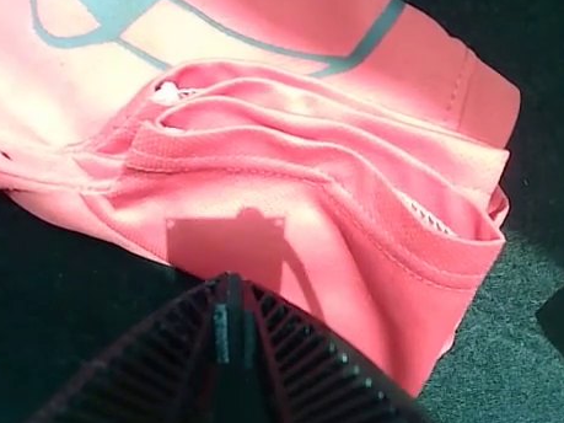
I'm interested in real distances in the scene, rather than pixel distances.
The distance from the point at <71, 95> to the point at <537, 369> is 21.1 centimetres.
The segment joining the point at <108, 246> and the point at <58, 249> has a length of 2.0 centimetres.
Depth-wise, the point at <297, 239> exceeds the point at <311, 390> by 8.0 centimetres.
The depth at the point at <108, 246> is 21.3 centimetres.
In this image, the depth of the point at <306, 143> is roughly 16.7 centimetres.
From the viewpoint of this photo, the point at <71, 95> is 17.0 centimetres away.
